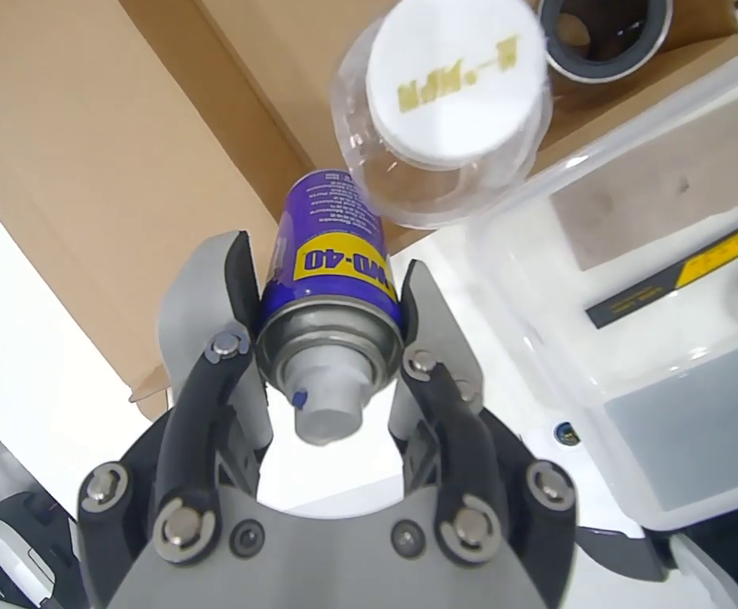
How much farther than point (418, 300) is point (129, 321) from the camera? (Unit: cm) Number only.
19.8

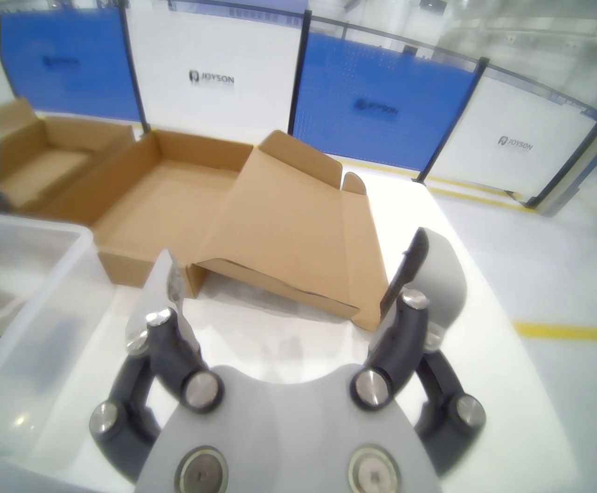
How much farther than point (203, 309) is point (501, 166) from the camera? (Unit: cm) Number only.
213.7

